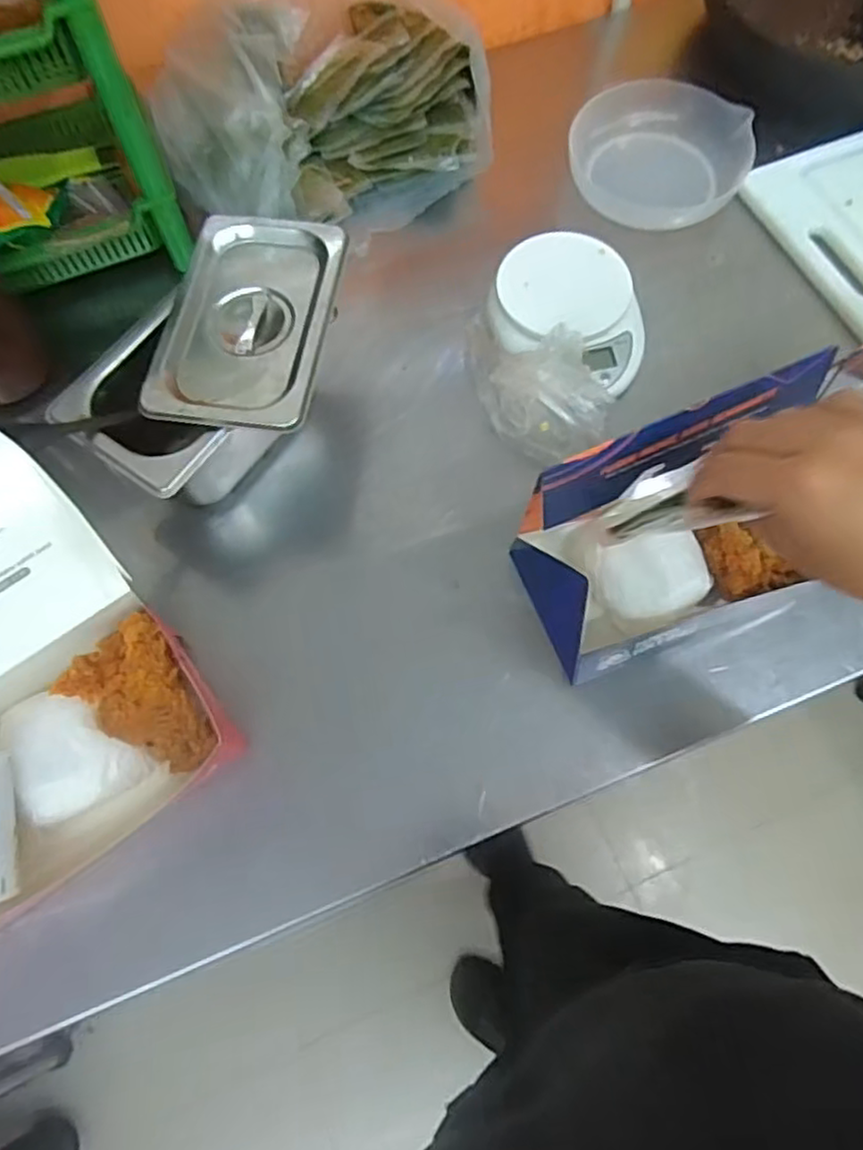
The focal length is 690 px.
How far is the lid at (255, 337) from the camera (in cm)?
46.8
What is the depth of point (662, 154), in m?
0.603
